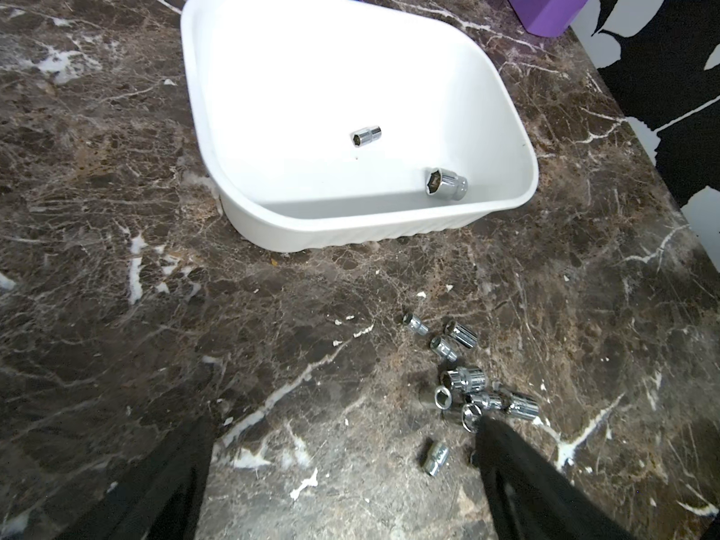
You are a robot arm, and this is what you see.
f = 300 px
**Distance of the point at (352,159) from the lens?**
About 24.9 centimetres

**Pick the farther one: the point at (642,37) or the point at (604,275).**
The point at (642,37)

**Give me the range from the camera to the point at (634,225).**
About 40.0 centimetres

**Taking depth into account, what's the distance between the point at (524,308) and the point at (642,37)?**
About 50.7 centimetres

**Please report the distance between the lens and the point at (19,251).**
About 15.3 centimetres

**Give the depth of the point at (524,308) relative to the camera.**
About 28.2 centimetres

**How far off is the point at (492,356) from whoever took this picture?**
About 25.1 centimetres

